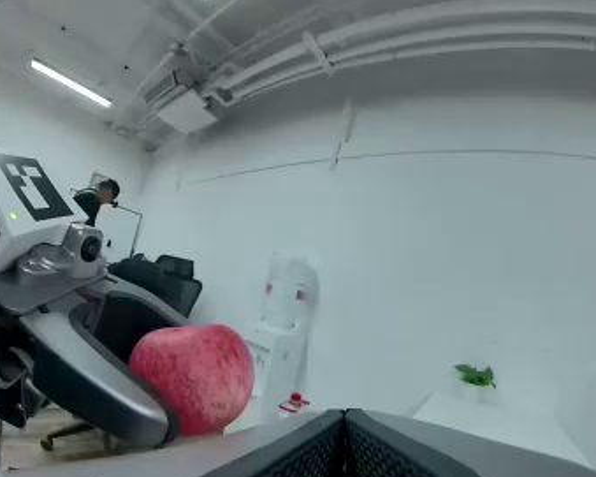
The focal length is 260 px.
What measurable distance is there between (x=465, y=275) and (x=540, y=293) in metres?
0.39

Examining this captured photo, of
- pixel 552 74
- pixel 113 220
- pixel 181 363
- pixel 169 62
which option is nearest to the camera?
pixel 181 363

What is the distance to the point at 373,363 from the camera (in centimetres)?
130.2

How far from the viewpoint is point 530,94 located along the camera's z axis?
119.1cm

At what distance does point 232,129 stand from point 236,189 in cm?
87.9

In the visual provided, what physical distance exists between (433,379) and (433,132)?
1.47m

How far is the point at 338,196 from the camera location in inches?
70.54

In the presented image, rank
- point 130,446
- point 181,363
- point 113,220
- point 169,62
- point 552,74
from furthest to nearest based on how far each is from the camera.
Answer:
1. point 113,220
2. point 169,62
3. point 552,74
4. point 181,363
5. point 130,446

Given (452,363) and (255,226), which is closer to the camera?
(452,363)

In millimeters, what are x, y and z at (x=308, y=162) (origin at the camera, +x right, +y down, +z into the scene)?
(71, -586, 2064)

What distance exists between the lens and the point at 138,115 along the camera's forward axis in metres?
3.43

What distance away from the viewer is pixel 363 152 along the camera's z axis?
178.5cm

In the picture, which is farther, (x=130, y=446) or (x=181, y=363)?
(x=181, y=363)

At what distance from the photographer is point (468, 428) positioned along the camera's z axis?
63.1 cm

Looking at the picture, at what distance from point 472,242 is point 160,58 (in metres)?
3.13

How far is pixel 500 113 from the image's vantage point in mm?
1279

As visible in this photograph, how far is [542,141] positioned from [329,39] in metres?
1.45

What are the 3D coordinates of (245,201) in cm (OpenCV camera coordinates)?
(-46.4, -32.5, 238.6)

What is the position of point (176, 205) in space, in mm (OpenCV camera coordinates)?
(-1462, -416, 3212)

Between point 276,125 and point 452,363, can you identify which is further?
point 276,125

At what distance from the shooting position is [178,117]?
2975mm

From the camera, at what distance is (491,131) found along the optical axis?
50.54 inches

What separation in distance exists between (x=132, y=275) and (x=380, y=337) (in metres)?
1.48
